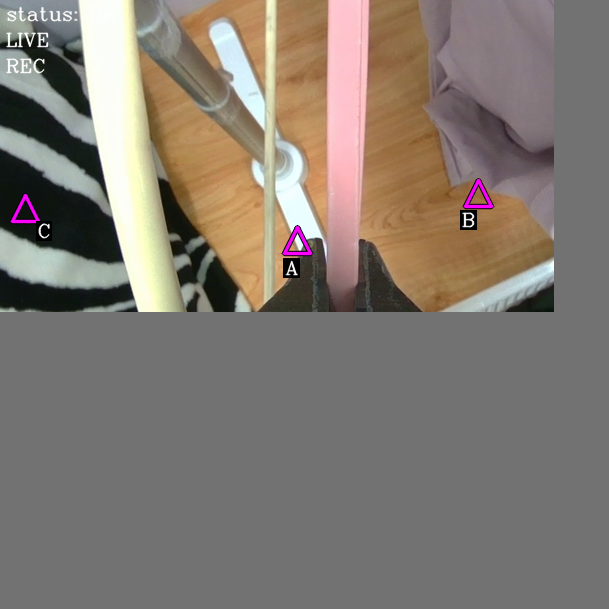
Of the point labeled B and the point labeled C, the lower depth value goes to the point labeled C.
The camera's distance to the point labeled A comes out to fifty-four centimetres.
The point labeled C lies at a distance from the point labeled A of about twenty-five centimetres.
